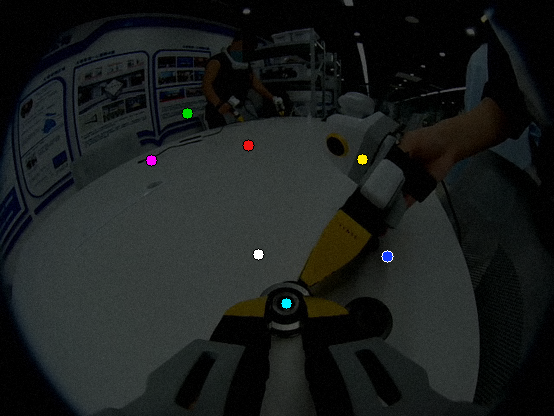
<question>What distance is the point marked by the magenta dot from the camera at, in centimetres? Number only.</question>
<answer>57.5</answer>
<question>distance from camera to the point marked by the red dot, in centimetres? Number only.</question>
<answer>58.0</answer>
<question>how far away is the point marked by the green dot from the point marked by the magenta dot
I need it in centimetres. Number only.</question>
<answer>182.5</answer>
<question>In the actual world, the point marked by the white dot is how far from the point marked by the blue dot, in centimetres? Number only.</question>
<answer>13.9</answer>
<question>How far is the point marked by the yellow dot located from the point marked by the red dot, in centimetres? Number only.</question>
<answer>49.0</answer>
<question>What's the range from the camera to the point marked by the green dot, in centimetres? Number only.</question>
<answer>187.8</answer>
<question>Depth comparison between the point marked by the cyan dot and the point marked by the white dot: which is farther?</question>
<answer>point marked by the white dot</answer>
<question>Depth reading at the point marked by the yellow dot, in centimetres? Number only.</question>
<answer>16.5</answer>
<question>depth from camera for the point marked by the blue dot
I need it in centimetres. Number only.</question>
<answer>17.3</answer>
